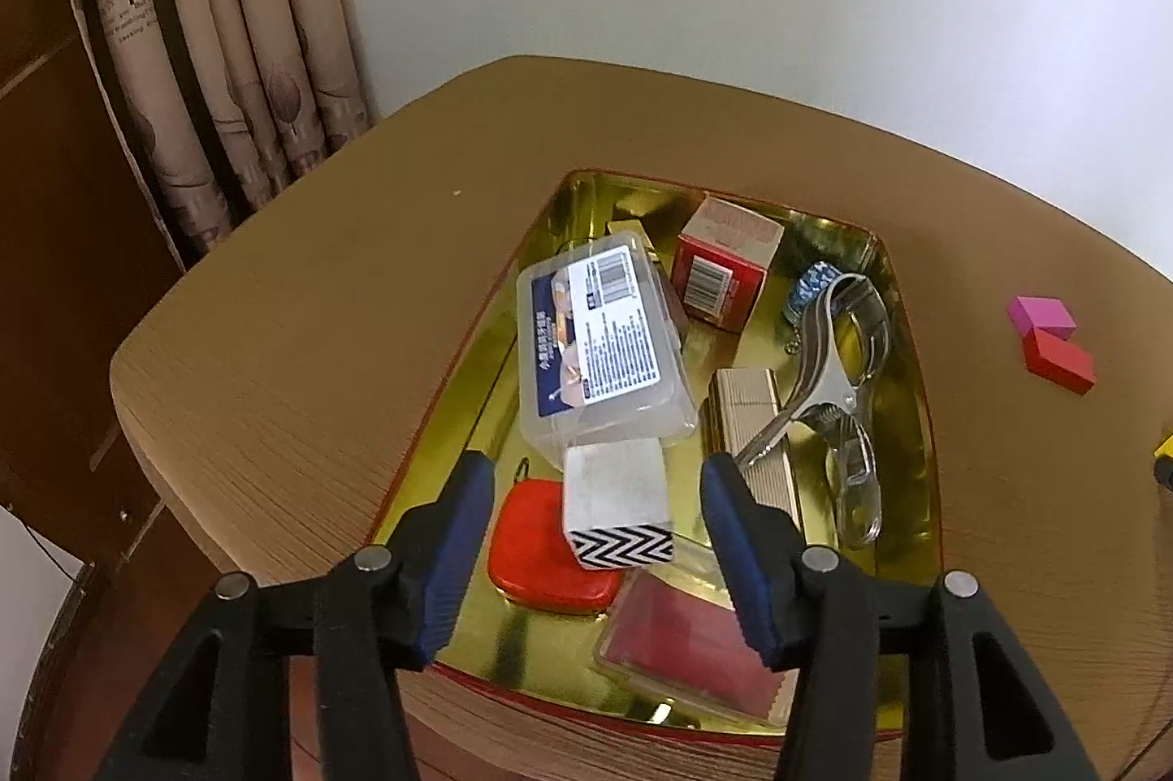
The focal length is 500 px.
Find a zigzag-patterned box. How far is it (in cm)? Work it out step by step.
Pixel: (618, 502)
Edges: (562, 512), (668, 500)
Size in the image = √((668 - 562)² + (512 - 500)²) = 107 px
True size ≈ 3.0 cm
Depth = focal length · true size / size in the image = 500 · 3.0 / 107 = 14.0 cm
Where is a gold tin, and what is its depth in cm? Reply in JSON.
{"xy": [905, 409], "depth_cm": 17.7}
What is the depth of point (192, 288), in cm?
28.6
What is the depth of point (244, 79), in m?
0.511
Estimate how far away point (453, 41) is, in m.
0.595
